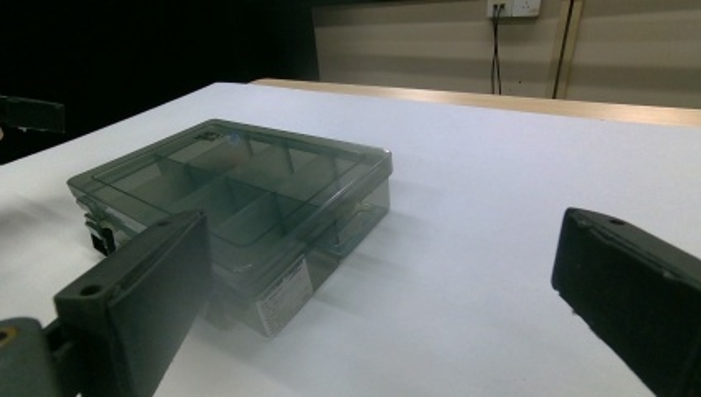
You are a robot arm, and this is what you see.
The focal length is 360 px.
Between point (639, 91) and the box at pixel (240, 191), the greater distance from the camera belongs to point (639, 91).
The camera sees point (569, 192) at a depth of 0.250m.
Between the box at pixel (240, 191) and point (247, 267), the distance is 0.078m.
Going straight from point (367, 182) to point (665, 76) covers 1.474m.
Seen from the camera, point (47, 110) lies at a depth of 0.250m.
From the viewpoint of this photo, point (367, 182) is 0.220m away.
